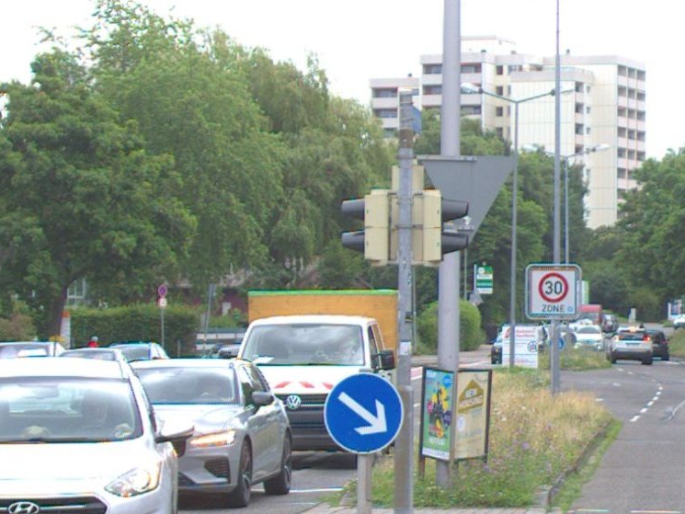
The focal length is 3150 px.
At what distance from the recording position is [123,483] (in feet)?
64.0

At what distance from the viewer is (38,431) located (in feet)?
66.6

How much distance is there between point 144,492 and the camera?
19545mm

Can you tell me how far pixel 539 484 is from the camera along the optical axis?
3083cm

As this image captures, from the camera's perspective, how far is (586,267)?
55635 millimetres
